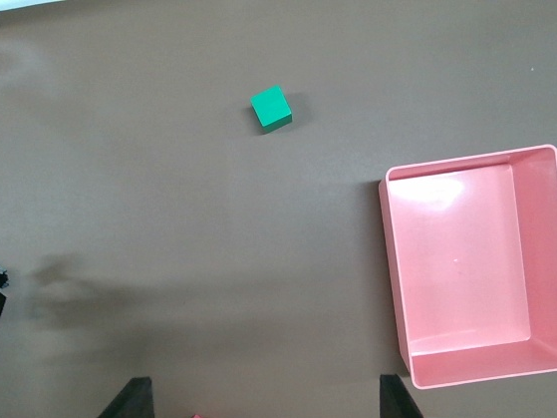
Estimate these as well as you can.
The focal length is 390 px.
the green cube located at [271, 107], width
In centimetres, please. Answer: 4.8 cm
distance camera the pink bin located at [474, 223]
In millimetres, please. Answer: 634 mm
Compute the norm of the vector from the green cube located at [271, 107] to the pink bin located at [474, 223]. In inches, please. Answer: 14.9 in
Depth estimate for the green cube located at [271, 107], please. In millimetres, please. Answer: 582 mm
